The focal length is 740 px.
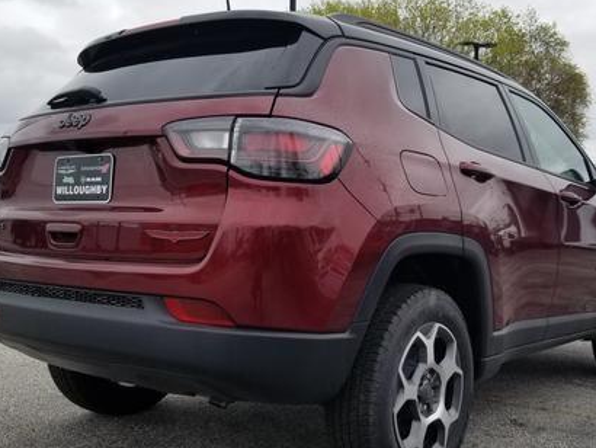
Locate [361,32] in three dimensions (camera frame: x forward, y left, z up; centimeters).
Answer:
(274, -23, 70)

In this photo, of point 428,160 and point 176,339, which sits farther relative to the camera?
point 428,160

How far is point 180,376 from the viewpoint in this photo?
2.27 meters

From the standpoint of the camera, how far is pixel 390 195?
2.48 m

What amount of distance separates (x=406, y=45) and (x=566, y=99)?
42970mm

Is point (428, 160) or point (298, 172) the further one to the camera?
point (428, 160)

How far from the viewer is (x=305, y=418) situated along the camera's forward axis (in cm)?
366

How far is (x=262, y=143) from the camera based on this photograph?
2.29 m

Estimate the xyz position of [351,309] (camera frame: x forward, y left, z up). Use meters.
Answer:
(2.35, -0.17, -0.27)

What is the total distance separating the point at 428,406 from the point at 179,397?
1753 mm

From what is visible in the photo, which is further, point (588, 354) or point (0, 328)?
point (588, 354)

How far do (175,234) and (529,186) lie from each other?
1.83m

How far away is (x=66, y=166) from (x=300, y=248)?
1.02m

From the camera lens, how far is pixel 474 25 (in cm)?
3827

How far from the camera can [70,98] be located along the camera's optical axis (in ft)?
9.49

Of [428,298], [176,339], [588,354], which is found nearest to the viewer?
[176,339]

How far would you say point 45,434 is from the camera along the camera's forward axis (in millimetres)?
3379

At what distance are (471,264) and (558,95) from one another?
1676 inches

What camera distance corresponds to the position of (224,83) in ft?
8.23

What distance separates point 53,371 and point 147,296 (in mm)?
1297

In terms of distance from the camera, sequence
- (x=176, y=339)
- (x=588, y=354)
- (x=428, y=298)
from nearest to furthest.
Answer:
(x=176, y=339)
(x=428, y=298)
(x=588, y=354)

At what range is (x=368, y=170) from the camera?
7.95 feet

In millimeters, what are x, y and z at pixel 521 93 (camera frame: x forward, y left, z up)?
(3951, -1200, 701)
